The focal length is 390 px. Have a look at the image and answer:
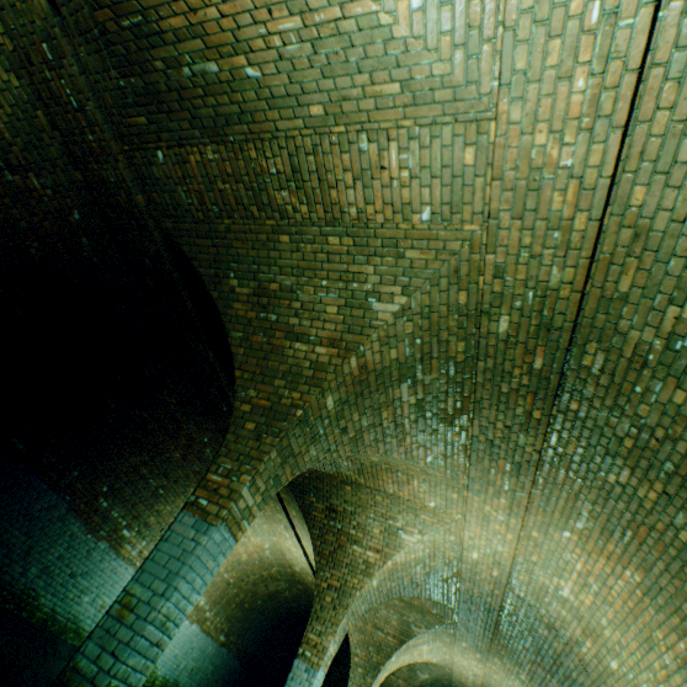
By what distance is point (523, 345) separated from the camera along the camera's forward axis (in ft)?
12.9

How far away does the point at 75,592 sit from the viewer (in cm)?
779

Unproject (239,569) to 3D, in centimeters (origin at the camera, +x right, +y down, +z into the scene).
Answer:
(-323, 699, 1201)

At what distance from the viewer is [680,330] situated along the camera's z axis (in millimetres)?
3112

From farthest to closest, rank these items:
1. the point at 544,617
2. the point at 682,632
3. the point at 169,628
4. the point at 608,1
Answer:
the point at 544,617 > the point at 682,632 > the point at 169,628 > the point at 608,1

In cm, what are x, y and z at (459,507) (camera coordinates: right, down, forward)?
(190, 269, 639)

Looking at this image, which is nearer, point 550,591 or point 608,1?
point 608,1

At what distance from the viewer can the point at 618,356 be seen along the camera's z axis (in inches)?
142

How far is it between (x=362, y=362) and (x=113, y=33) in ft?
12.2

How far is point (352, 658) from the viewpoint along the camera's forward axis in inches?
417

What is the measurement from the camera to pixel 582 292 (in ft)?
11.5

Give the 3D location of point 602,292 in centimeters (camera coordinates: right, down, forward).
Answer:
(221, -43, 340)

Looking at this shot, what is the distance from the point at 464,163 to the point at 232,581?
13.3 m

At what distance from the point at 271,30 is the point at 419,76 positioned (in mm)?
1159

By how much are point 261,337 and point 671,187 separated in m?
3.96

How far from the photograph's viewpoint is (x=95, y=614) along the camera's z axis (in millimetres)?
8256

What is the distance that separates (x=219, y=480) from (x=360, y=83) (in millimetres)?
3822

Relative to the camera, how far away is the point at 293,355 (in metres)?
4.56

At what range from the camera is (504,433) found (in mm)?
4791

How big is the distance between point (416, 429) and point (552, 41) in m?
4.09

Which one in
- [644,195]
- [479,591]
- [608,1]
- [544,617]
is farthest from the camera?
[479,591]

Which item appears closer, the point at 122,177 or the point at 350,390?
the point at 350,390
